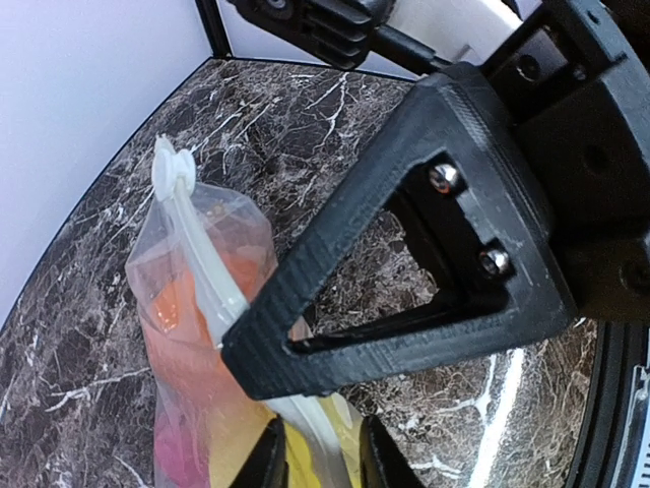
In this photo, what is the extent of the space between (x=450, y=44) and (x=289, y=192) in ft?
1.075

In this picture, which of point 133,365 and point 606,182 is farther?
point 133,365

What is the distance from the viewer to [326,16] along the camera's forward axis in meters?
0.089

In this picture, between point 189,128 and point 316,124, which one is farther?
point 189,128

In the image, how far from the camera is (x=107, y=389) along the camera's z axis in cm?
30.9

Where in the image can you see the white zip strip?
(208, 273)

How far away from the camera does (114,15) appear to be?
1.357ft

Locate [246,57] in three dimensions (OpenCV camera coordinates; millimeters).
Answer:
(-152, -408, 672)

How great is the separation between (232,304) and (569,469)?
1.127 ft

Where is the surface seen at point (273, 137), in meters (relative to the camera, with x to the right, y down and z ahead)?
(-0.058, -0.147, 0.460)

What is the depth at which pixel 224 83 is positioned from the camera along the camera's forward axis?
552mm

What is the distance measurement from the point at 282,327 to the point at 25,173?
20.90 inches

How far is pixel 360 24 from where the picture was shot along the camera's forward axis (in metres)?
0.087

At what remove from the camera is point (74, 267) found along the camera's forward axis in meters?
0.395

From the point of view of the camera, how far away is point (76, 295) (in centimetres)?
37.4

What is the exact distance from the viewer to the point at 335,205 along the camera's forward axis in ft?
0.228

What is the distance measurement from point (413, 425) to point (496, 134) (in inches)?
10.81

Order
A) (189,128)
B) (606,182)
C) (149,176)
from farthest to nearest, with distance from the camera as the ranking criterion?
(189,128) > (149,176) > (606,182)
